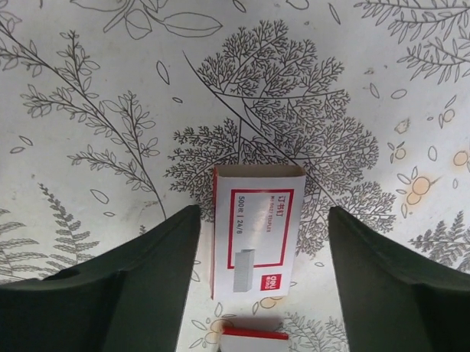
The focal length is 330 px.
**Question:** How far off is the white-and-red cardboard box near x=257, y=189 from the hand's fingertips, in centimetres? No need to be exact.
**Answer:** Roughly 2 centimetres

